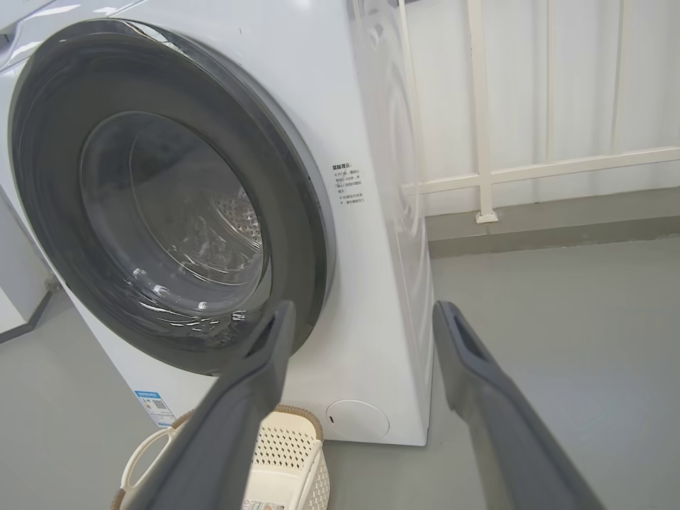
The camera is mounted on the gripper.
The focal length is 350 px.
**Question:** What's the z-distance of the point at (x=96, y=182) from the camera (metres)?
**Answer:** approx. 0.498 m

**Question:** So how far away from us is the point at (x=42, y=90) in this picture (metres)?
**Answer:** approx. 0.404 m

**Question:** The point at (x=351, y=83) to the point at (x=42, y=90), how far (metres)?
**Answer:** approx. 0.367 m

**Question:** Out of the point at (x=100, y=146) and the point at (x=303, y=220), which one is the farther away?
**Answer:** the point at (x=100, y=146)

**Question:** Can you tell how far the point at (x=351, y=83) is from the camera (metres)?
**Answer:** approx. 0.338 m

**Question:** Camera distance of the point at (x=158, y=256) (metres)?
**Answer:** approx. 0.580 m

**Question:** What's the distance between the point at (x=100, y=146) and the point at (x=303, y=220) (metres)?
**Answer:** approx. 0.314 m

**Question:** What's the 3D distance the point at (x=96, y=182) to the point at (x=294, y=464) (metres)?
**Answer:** approx. 0.537 m

